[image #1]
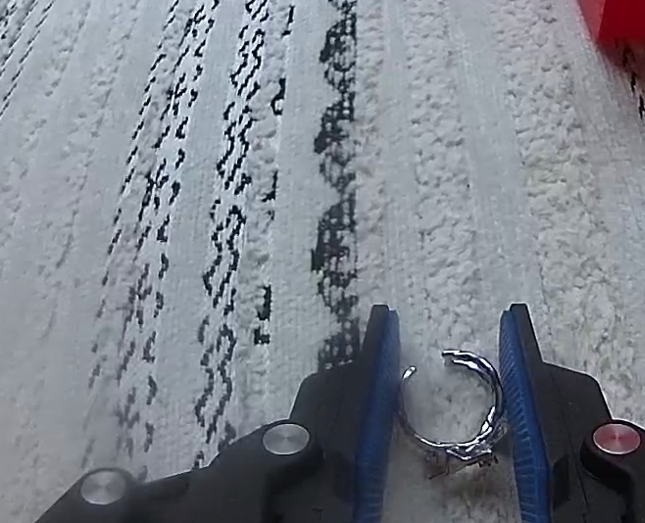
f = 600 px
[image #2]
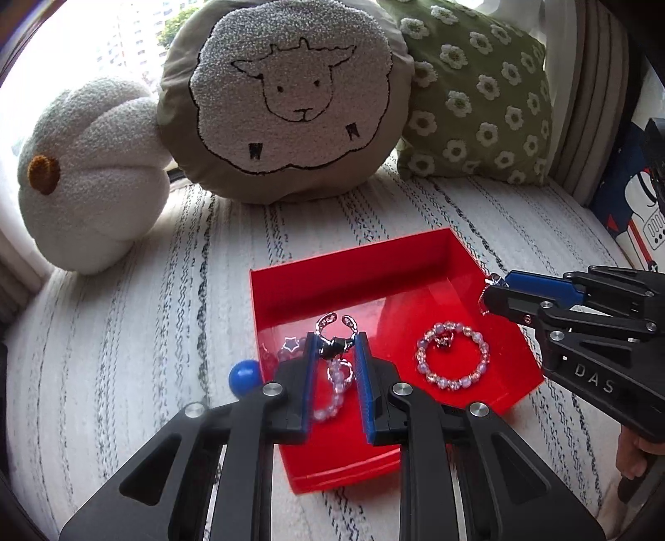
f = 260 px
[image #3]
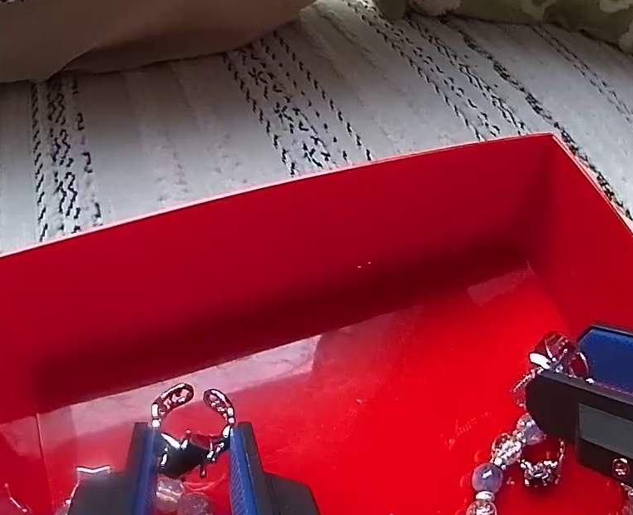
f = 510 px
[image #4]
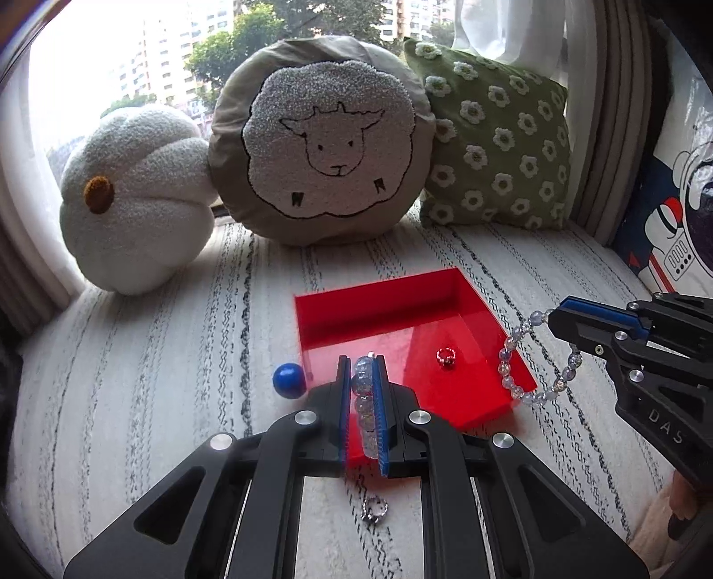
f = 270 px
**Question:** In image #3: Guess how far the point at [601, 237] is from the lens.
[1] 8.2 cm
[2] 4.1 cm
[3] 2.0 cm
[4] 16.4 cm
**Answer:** 4

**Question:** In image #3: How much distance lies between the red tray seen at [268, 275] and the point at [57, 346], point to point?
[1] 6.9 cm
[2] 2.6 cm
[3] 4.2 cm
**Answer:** 1

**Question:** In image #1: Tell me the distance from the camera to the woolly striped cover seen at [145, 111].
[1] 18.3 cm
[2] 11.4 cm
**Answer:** 1

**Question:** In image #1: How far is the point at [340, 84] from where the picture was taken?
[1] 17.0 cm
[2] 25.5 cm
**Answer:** 1

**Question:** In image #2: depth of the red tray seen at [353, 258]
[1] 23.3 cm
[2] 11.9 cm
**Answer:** 1

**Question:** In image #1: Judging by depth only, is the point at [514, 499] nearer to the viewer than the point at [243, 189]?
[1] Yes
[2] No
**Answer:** 1

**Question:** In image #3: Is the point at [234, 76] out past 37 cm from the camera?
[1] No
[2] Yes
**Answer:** 1

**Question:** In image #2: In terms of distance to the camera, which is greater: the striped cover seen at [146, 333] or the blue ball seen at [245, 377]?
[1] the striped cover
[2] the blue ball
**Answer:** 1

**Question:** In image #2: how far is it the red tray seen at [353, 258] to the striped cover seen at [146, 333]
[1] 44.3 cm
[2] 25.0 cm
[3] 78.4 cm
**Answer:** 2

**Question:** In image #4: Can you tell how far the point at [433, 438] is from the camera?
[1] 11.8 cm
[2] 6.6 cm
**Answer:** 2

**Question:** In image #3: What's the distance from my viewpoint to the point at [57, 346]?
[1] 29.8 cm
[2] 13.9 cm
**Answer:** 2

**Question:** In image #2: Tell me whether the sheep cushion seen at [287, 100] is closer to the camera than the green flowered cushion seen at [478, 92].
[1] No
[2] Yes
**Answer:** 2

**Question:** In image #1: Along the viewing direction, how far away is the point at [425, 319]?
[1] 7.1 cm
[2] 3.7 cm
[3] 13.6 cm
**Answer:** 3

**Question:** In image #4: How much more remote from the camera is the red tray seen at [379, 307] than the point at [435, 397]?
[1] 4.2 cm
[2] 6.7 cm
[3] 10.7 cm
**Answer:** 2

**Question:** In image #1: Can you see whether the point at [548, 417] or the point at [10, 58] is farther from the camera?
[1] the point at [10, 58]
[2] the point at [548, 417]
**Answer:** 1

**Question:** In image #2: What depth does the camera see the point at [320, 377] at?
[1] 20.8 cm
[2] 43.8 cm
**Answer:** 1

